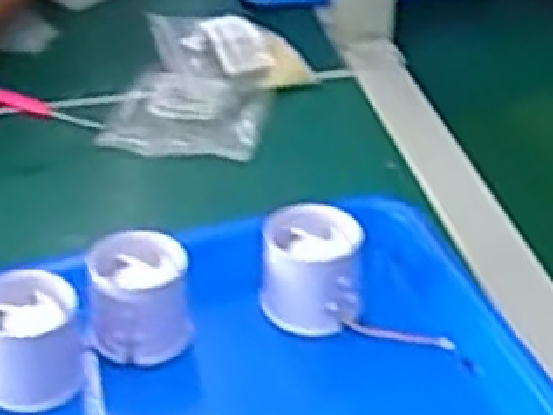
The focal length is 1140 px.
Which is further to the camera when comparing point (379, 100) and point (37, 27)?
point (37, 27)

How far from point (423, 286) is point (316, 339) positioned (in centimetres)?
7.0

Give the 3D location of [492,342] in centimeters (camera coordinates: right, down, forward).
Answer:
(11.6, 7.2, 62.5)

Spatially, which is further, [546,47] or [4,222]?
[546,47]

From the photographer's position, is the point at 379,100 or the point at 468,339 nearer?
the point at 468,339

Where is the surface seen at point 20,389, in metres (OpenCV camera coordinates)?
(-0.134, 0.095, 0.591)

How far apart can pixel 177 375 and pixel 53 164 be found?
217mm

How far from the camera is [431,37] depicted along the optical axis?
3.168 ft

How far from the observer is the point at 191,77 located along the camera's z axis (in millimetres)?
833

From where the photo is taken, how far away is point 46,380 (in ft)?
1.93

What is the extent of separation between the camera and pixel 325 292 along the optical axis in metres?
0.63

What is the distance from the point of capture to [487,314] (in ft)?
2.06

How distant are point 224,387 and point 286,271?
77 millimetres

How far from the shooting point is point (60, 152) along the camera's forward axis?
2.617 ft

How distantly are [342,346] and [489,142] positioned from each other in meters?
0.46

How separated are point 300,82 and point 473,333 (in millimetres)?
296

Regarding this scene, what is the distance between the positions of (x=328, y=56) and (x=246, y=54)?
109 mm

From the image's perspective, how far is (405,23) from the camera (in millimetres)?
960

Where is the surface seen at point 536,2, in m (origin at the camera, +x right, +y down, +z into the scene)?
(0.218, -0.173, 0.966)

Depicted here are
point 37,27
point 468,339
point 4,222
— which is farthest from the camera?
point 37,27

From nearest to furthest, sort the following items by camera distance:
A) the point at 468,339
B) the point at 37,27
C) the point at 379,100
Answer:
the point at 468,339 → the point at 379,100 → the point at 37,27

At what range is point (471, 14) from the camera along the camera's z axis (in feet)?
3.17

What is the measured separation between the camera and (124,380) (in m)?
0.63
